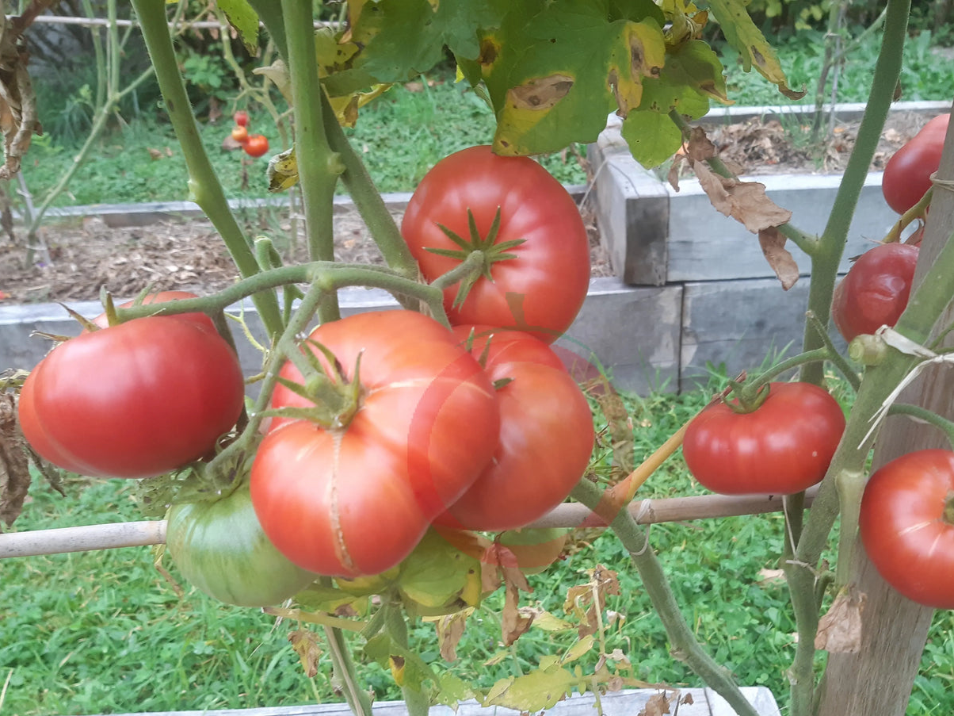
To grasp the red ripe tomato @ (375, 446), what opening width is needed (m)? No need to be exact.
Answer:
About 0.10 m
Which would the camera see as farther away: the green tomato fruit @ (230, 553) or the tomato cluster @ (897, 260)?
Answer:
The tomato cluster
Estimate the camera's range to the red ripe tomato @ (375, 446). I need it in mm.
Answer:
About 415 mm
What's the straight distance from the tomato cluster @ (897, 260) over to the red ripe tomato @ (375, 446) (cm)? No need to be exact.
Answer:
About 35 cm
